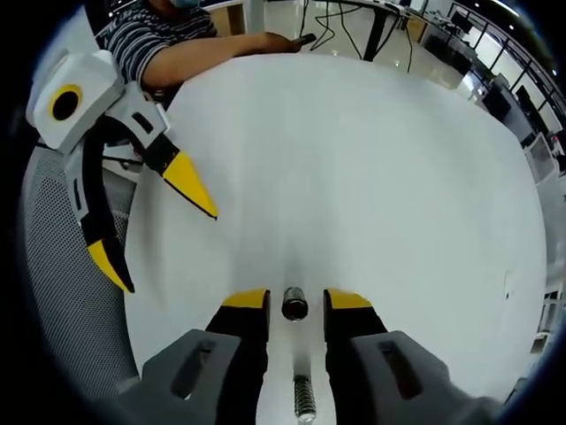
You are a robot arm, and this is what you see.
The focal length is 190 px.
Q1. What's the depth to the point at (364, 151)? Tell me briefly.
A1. Maybe 196 mm.

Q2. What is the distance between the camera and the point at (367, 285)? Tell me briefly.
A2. That's 150 mm.

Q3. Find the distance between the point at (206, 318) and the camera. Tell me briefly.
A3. 139 mm or so.

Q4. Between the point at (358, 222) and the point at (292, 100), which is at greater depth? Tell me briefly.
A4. The point at (292, 100), by depth.

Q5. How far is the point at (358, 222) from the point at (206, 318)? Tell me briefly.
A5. Estimated: 170 mm.

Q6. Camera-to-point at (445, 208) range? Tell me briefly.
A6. About 175 mm.

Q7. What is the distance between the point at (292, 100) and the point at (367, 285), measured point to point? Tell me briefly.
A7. About 238 mm, straight-line.

